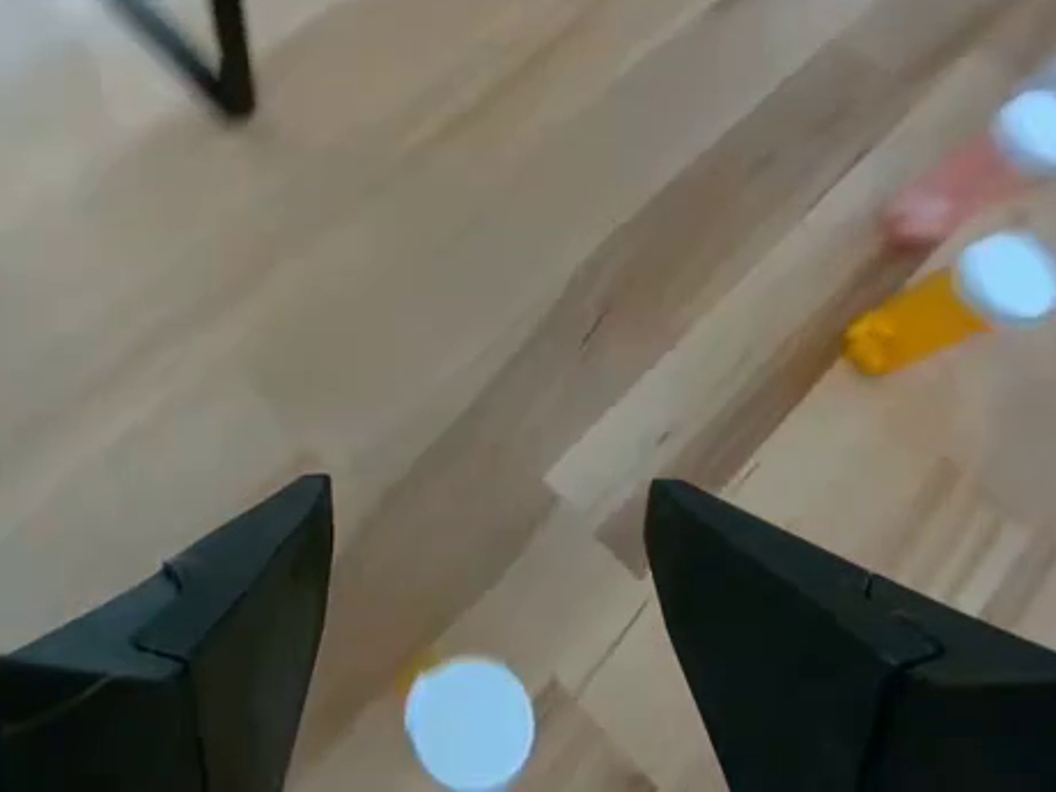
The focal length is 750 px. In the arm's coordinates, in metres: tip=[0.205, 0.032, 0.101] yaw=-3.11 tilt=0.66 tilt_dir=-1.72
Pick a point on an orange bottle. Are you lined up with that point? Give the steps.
Orange bottle: pixel (999, 290)
Spot straight below the gripper: (416, 567)
Gap right in the image ≈ 0.155 m
Gap up in the image ≈ 0.071 m
Image right, in the arm's axes = (cos(yaw), sin(yaw)) = (cos(-3.11), sin(-3.11)) = (-1.000, -0.032)
Image up, in the arm's axes = (-sin(yaw), cos(yaw)) = (0.032, -1.000)
Move = gap right * image right + gap up * image up = 0.155 * (-1.000, -0.032) + 0.071 * (0.032, -1.000) = (-0.153, -0.076) m
Target = tip + move = (0.205, 0.032) + (-0.153, -0.076) = (0.052, -0.044) m
Length of the move = sqrt((-0.153)^2 + (-0.076)^2) = 0.171 m
Lined up (within 0.02 m)? 0.171 >= 0.02, so no
